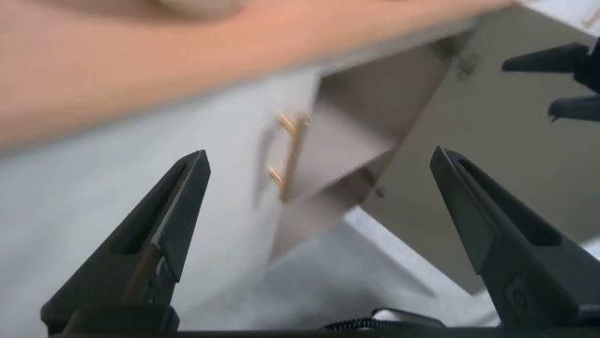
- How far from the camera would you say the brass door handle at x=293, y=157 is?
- 33.2 cm
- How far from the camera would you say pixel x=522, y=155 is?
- 48.5 cm
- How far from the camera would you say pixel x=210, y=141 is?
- 26.1 cm
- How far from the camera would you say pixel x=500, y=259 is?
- 8.6 cm
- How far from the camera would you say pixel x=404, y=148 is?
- 64.7 cm
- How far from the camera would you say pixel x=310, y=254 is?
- 93.5 cm
